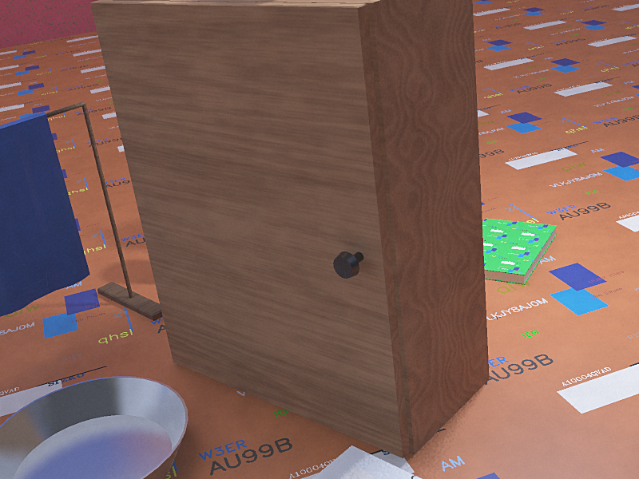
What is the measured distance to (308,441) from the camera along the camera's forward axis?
3.231 feet

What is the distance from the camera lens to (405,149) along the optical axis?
81.4cm

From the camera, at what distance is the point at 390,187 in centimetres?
80.6

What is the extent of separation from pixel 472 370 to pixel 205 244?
355 millimetres

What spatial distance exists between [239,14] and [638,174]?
1020mm

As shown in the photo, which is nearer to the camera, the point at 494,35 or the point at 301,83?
the point at 301,83

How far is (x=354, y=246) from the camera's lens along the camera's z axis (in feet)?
2.781

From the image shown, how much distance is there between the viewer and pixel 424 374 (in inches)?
36.38

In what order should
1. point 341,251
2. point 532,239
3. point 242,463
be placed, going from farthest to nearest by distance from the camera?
point 532,239 > point 242,463 > point 341,251

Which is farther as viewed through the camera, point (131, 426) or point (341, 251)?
point (131, 426)

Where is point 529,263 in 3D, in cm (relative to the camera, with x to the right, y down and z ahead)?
(31.8, 3.7, 127.7)

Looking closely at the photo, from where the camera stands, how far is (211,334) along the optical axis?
1082 millimetres

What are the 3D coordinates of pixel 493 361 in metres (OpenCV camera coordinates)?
(0.224, 0.157, 1.086)

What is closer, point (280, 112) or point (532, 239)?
point (280, 112)

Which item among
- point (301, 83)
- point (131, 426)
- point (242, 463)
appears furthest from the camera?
point (131, 426)

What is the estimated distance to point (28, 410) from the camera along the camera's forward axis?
104.1cm

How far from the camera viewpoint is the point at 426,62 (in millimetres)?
813

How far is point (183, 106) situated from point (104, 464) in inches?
16.79

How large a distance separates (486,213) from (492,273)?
24.9 centimetres

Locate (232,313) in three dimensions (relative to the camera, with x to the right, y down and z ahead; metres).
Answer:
(-0.107, 0.091, 1.033)

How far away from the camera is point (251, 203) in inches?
36.41

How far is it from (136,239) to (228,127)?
744 millimetres

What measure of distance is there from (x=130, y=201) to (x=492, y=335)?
0.922m
